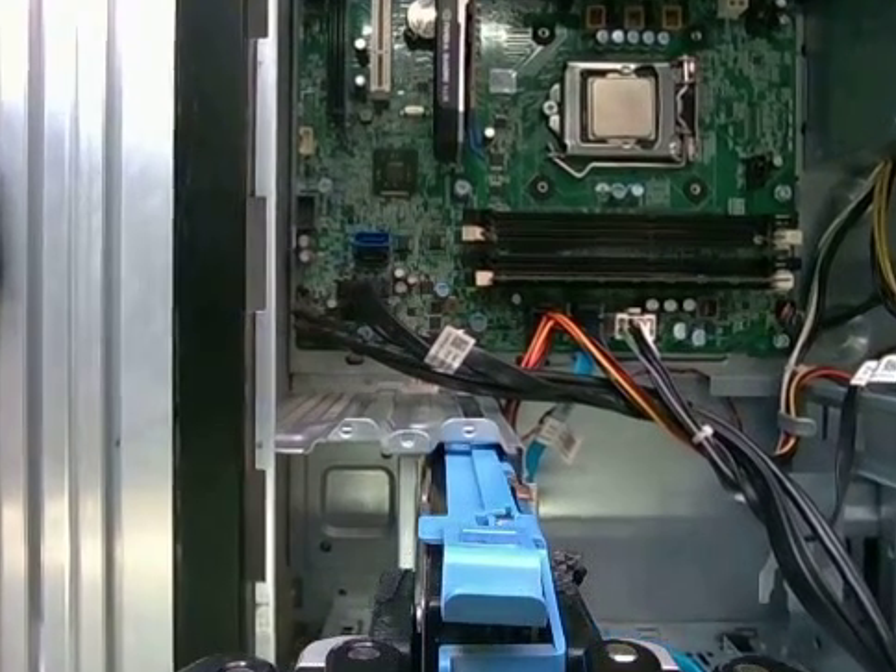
### Report the depth value at the processor socket located at (621, 113).
351 mm

### How wide must the gripper open to fit around the processor socket located at (621, 113)?
50 mm

### Compute the real length of the processor socket located at (621, 113).
73 mm

### How far does the motherboard located at (550, 49) lie from the point of view of this shot?
355 mm

